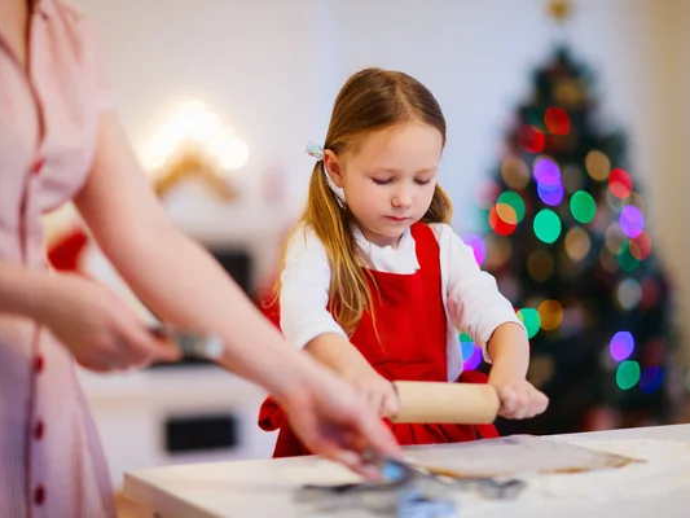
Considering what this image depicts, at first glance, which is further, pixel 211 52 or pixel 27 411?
pixel 211 52

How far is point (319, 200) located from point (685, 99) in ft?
13.8

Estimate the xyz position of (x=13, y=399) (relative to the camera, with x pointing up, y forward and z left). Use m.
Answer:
(-0.12, 0.88, 0.29)

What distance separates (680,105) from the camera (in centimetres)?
527

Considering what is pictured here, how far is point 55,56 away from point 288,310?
0.57 metres

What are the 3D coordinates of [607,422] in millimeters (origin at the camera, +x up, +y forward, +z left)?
(-724, 4391, -1162)

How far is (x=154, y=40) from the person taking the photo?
4.11 m

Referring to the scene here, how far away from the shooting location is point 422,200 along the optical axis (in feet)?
4.73

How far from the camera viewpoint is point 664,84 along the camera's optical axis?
528cm

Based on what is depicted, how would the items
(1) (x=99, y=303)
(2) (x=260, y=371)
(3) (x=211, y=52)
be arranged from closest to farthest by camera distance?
(1) (x=99, y=303)
(2) (x=260, y=371)
(3) (x=211, y=52)

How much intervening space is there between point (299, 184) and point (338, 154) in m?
2.81

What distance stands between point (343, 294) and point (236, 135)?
287 centimetres

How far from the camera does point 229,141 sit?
4.23m

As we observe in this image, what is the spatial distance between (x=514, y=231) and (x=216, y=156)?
4.25 ft

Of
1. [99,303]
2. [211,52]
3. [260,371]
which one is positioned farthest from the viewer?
[211,52]

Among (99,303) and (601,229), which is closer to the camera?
(99,303)

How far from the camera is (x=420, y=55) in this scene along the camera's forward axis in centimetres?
457

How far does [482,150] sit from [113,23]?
5.86ft

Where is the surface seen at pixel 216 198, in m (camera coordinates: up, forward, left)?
(0.26, 4.21, 0.54)

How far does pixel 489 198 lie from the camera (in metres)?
4.31

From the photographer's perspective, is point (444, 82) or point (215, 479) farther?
point (444, 82)

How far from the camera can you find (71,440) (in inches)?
36.2

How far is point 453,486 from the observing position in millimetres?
997
